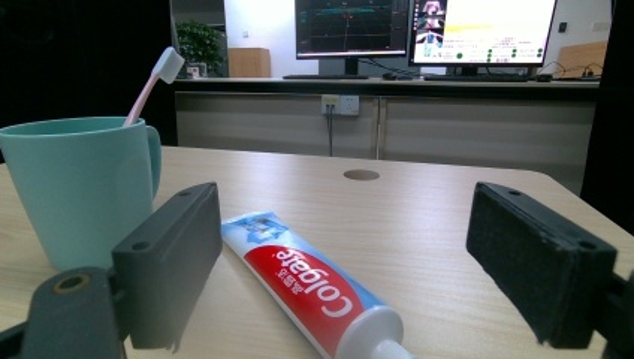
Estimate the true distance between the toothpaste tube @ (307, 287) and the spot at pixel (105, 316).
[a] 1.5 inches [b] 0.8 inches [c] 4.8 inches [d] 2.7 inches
c
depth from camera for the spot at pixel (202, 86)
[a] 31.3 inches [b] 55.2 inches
b
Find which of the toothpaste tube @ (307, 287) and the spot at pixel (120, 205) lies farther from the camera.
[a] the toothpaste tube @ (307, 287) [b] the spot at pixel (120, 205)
b
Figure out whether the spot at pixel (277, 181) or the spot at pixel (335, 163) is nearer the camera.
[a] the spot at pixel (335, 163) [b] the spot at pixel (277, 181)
b
